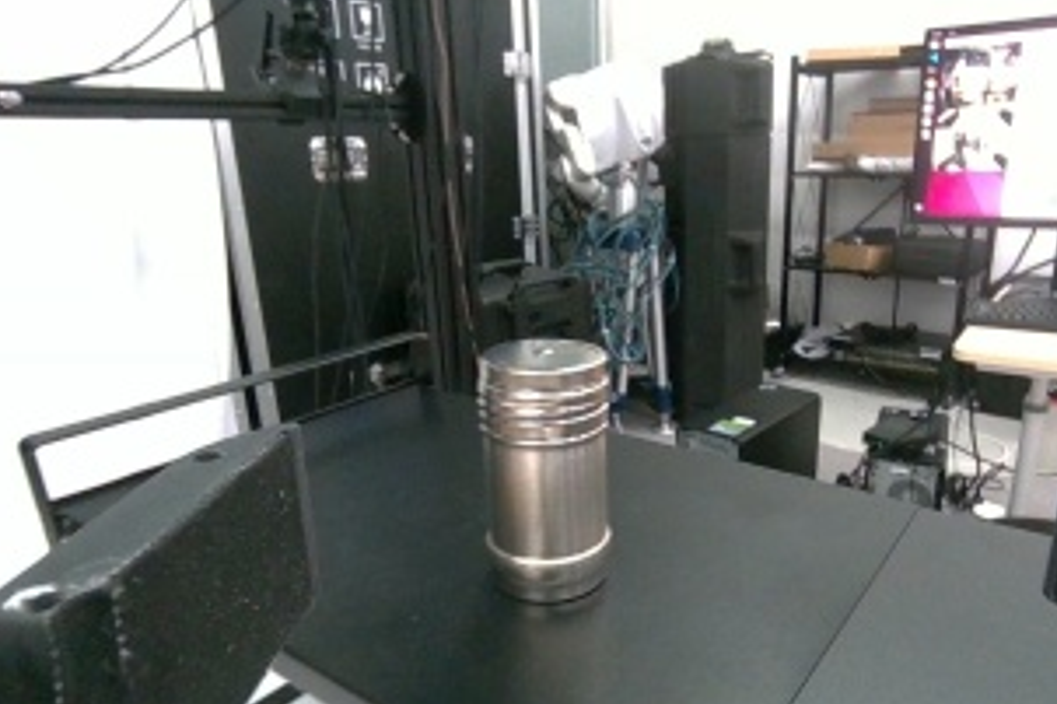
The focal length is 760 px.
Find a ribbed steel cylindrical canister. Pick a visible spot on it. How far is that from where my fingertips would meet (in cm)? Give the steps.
Where the fingertips would meet: pixel (668, 448), depth ≈ 11.2 cm
Ribbed steel cylindrical canister: pixel (547, 467), depth ≈ 23.4 cm
Ahead = object depth - fingertip depth = 23.4 - 11.2 = 12.2 cm
Right of the fingertips ≈ -2.7 cm
Down from the fingertips ≈ 1.3 cm
Straight-line distance = √(ahead² + right² + down²) = √(12.2² + (-2.7)² + 1.3²) = 12.6 cm
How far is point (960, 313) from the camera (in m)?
2.635
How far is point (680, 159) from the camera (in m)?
2.391
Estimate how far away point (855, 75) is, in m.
3.024
